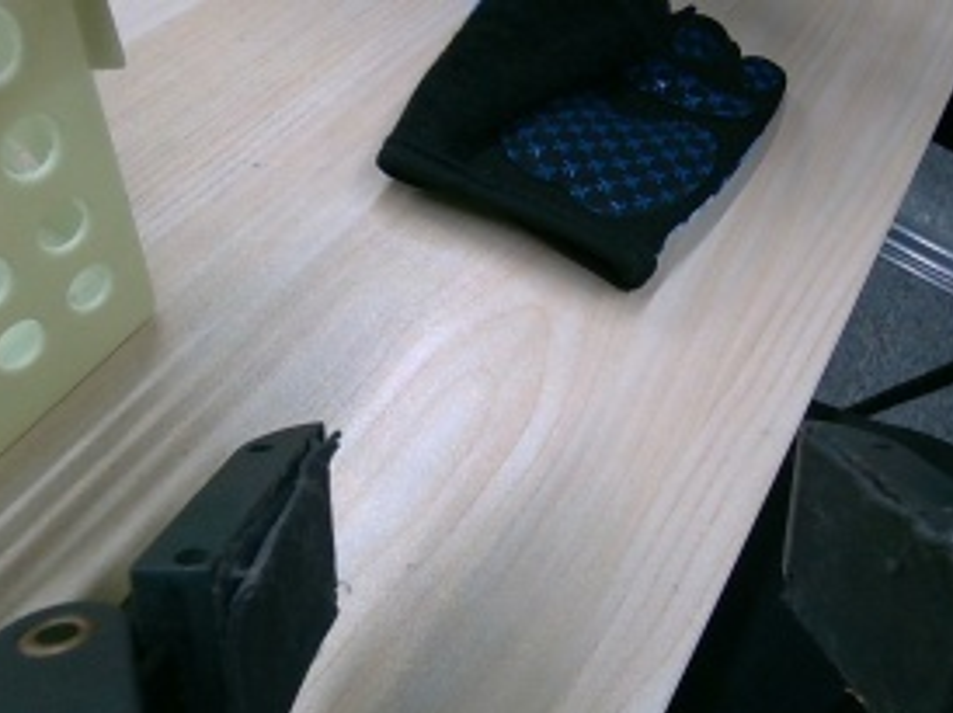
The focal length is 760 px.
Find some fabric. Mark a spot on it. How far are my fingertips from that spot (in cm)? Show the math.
Where the fingertips would meet: pixel (568, 467), depth ~ 11.4 cm
Fabric: pixel (593, 106), depth ~ 19.8 cm
Ahead = object depth - fingertip depth = 19.8 - 11.4 = 8.4 cm
Right of the fingertips ~ 1.4 cm
Down from the fingertips ~ -8.9 cm
Distance = sqrt(ahead**2 + right**2 + down**2) = sqrt(8.4**2 + 1.4**2 + (-8.9)**2) = 12.3 cm
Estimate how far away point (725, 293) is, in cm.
18.4
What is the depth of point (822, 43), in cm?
24.8
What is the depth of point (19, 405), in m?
0.129
